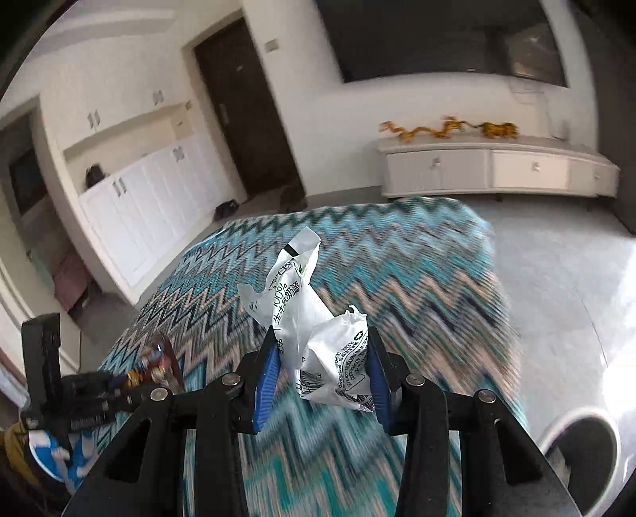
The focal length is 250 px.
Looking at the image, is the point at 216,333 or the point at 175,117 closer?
the point at 216,333

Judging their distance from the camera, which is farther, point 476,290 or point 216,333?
point 216,333

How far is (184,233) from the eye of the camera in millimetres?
2044

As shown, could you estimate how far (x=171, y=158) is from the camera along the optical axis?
1.80 m

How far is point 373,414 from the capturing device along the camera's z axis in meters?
0.17

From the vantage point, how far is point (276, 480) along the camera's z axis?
14.4 cm

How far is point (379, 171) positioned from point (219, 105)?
1935 millimetres

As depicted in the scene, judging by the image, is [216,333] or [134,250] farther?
[134,250]

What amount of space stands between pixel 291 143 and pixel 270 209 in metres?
0.69

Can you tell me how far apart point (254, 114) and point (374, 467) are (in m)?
2.65

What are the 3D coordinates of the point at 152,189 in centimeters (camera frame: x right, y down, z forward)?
(-146.2, -69.5, 164.9)

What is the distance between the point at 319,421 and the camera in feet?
0.60

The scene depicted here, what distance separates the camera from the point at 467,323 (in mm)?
213

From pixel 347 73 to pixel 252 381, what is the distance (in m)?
1.58

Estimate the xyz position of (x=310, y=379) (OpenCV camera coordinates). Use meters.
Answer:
(-0.006, 0.051, 0.108)

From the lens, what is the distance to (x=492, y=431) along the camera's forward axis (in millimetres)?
47

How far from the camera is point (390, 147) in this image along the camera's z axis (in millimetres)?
1172

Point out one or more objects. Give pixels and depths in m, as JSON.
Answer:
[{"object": "dark shoe", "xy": [226, 210], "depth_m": 2.381}, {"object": "long white low cabinet", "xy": [497, 169], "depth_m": 1.032}]
